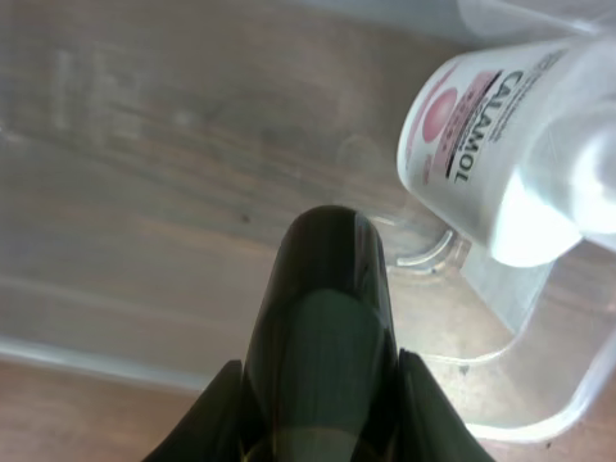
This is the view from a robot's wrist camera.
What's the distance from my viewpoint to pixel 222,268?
223 mm

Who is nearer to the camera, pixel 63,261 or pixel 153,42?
pixel 153,42

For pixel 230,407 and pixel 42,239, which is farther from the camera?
pixel 42,239

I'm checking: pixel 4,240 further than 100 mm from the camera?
yes

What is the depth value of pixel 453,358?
244 mm

